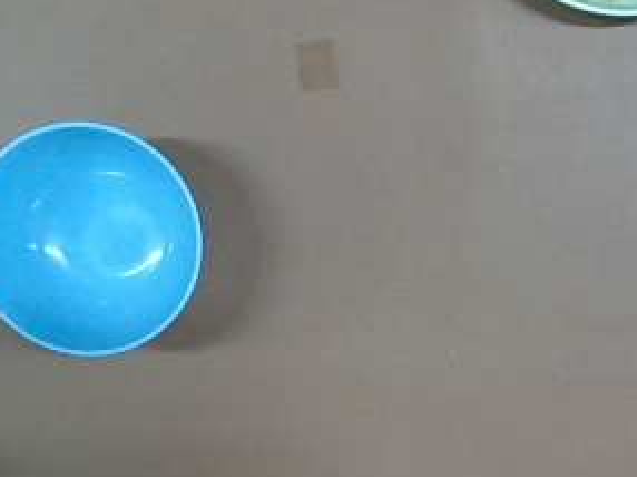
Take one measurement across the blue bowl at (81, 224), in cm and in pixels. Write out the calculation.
Physical size ≈ 13.4 cm
Edge pixels: (83, 123), (83, 355)
Size in pixels = 355 - 123 = 232 px
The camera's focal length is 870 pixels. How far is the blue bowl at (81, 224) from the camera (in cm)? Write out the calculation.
Distance = focal length * physical size / size in pixels = 870 * 13.4 / 232 = 50.2 cm
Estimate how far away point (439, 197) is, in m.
0.552
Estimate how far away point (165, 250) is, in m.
0.534
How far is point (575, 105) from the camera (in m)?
0.547
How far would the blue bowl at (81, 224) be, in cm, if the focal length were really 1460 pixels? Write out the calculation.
Distance = focal length * physical size / size in pixels = 1460 * 13.4 / 232 = 84.3 cm
